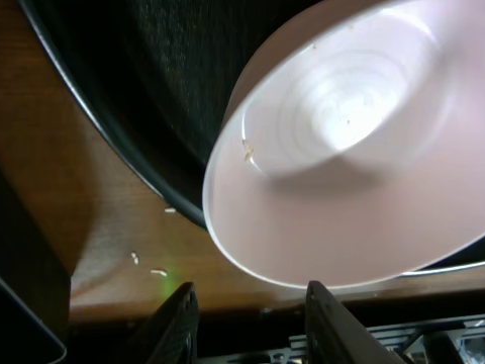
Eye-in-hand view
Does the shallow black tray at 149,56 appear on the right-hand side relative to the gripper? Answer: nope
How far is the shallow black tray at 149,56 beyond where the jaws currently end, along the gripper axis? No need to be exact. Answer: I'd say 5 cm.
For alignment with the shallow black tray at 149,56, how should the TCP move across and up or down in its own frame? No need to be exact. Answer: Move the gripper 4 cm left and 6 cm up.
